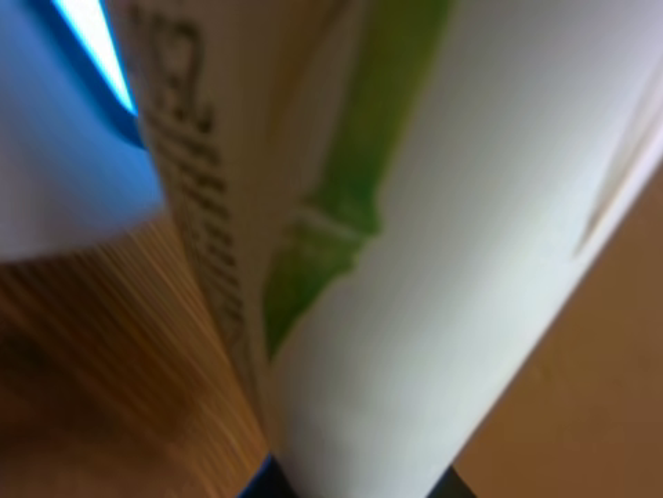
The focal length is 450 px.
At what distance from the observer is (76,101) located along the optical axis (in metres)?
0.090

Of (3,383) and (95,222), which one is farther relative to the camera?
(3,383)

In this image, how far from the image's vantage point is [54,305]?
0.145m

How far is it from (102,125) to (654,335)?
27.6 centimetres

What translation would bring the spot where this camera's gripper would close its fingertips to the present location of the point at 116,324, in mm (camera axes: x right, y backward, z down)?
(-81, -68, -8)

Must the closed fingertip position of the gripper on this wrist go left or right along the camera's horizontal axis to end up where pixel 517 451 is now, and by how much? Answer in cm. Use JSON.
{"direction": "right", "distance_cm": 14.7}

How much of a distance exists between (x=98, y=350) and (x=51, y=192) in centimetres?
7.8

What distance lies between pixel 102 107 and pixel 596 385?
0.308m

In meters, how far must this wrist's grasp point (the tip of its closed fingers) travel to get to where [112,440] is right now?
0.111

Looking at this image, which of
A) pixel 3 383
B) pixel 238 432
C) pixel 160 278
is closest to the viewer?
pixel 3 383

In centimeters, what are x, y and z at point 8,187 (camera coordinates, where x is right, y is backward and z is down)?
(-6.9, -9.9, -1.3)

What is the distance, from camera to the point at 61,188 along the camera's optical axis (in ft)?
0.321

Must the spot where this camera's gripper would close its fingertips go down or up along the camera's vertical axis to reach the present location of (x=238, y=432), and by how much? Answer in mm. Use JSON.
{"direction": "down", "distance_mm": 51}

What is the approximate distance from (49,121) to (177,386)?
12.4 cm

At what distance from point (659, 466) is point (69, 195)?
381mm

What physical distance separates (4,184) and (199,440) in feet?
0.444

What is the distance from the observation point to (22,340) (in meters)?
0.138

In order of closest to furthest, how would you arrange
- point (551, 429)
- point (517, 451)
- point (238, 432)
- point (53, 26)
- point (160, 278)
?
point (53, 26)
point (160, 278)
point (238, 432)
point (551, 429)
point (517, 451)

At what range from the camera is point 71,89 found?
89 mm

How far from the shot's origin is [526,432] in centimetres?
33.7

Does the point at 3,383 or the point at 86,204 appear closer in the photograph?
the point at 86,204

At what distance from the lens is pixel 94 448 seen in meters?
0.156

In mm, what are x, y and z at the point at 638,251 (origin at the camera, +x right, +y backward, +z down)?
(150, -210, 1)

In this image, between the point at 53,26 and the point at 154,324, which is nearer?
the point at 53,26

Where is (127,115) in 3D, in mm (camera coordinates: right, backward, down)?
(-42, -94, -28)

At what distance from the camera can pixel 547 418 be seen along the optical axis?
0.318 m

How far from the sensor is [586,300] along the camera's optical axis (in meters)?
0.244
